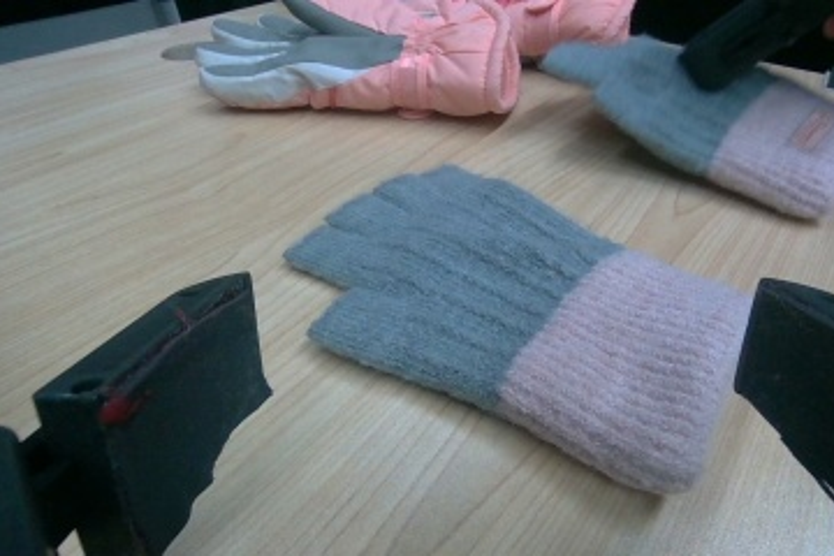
When it comes to actual width, the wider of the knit glove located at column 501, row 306 and the pale pink ribbed cuff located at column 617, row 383 is the knit glove.
To reach the horizontal middle of the picture, the pale pink ribbed cuff must slide left.
